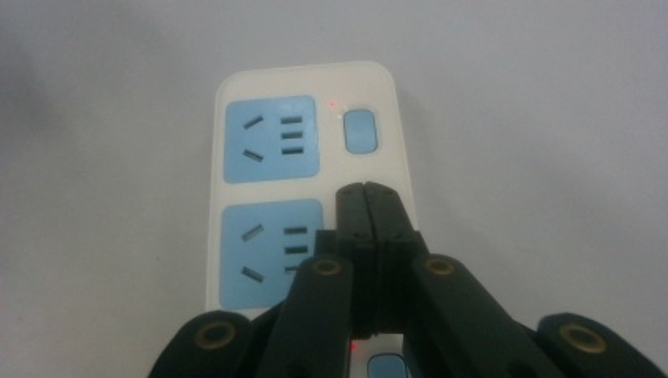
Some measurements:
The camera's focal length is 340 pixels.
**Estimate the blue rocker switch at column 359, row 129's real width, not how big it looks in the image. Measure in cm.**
Approx. 1.2 cm.

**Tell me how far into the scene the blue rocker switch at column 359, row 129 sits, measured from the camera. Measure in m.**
Approx. 0.126 m.

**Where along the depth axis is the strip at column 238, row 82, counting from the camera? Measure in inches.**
Approx. 5.3 in.

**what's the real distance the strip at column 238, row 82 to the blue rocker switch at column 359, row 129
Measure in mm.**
Approx. 52 mm.

